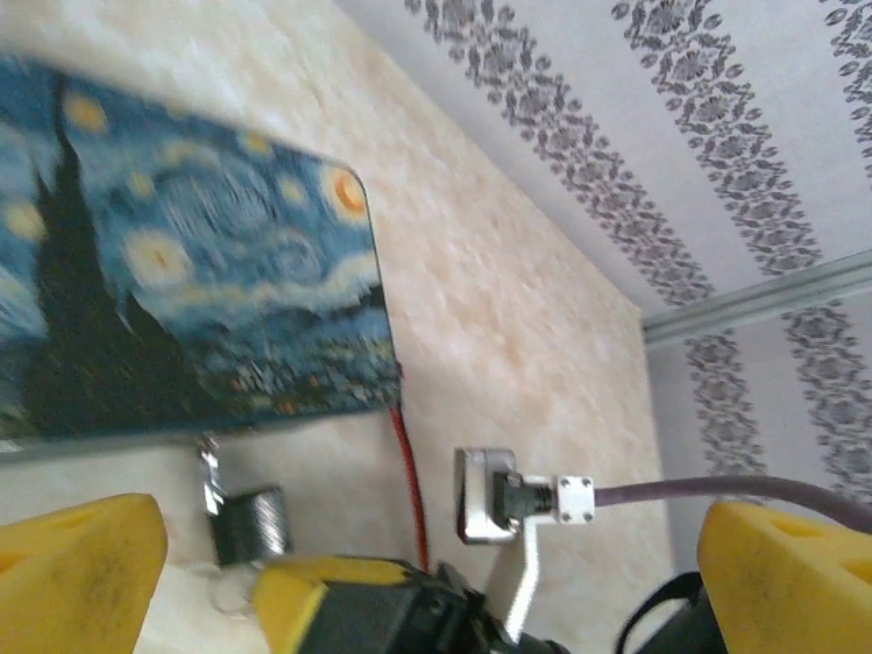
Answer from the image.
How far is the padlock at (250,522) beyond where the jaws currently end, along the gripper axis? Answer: 9.6 cm
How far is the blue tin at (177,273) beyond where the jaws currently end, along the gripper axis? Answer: 11.2 cm
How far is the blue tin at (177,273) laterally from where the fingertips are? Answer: left 9.2 cm
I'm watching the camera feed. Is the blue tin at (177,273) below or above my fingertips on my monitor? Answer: above
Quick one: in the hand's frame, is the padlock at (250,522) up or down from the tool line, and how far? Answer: down 9.8 cm
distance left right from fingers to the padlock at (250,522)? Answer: left 7.6 cm
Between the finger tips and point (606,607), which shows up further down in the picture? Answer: point (606,607)
